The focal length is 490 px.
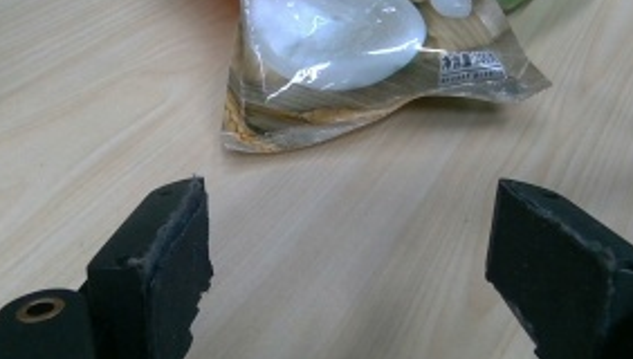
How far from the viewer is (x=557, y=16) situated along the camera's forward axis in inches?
12.07

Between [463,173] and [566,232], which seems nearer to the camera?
[566,232]

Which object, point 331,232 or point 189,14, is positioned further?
point 189,14

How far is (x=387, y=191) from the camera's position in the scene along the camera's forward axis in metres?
0.203

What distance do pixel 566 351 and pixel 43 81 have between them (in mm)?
241

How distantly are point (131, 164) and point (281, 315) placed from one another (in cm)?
9.1

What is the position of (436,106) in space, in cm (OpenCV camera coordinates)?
(5.9, -3.6, 24.1)

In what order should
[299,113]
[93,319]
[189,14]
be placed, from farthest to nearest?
[189,14]
[299,113]
[93,319]

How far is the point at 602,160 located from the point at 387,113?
0.338 feet

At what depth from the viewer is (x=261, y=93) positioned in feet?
0.687

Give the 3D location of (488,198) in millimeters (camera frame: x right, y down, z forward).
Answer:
(72, 8, 205)

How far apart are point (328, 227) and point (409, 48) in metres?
0.091

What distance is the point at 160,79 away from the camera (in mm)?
238

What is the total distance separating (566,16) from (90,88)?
11.10 inches

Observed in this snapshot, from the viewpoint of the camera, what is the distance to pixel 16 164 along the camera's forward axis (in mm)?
197

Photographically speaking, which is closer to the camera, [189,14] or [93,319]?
[93,319]

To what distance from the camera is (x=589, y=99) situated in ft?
0.834

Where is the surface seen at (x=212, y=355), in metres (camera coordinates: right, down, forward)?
(-0.033, 0.056, 0.154)

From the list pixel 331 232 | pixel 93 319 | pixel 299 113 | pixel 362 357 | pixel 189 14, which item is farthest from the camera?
pixel 189 14

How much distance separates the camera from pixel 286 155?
0.212 metres

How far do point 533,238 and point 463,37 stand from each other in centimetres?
16.8

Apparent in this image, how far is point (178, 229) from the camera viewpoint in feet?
0.269

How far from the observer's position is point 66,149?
20.4cm
